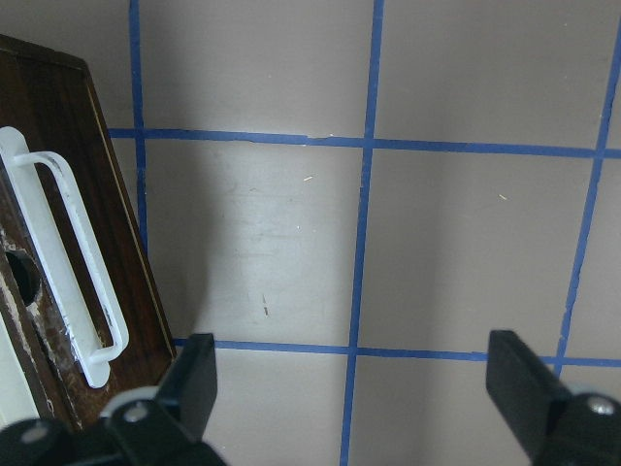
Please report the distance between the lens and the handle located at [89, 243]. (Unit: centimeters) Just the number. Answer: 32.9
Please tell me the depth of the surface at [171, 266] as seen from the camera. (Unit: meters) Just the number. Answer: 0.500
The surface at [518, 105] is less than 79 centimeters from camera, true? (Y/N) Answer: Y
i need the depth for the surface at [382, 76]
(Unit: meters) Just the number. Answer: 0.451
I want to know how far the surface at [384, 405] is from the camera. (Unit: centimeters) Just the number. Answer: 53.7
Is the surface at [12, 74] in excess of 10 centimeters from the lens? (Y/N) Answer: Y
